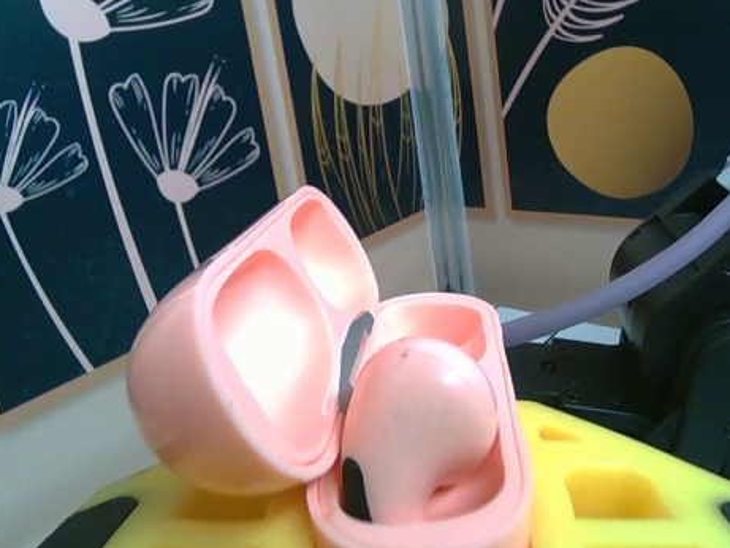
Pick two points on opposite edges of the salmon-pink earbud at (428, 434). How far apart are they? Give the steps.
True size ≈ 1.5 cm
Endpoints: (346, 420), (491, 445)
Size in pixels = √((491 − 346)² + (445 − 420)²) = 147 px
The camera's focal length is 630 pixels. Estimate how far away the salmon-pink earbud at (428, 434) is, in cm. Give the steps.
Depth = focal length × true size / size in pixels = 630 × 1.5 / 147 = 6.4 cm
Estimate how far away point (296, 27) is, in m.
0.700
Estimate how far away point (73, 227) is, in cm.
52.4
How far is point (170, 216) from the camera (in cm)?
59.2
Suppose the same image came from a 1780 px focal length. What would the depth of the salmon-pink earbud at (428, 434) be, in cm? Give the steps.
Depth = focal length × true size / size in pixels = 1780 × 1.5 / 147 = 18.2 cm
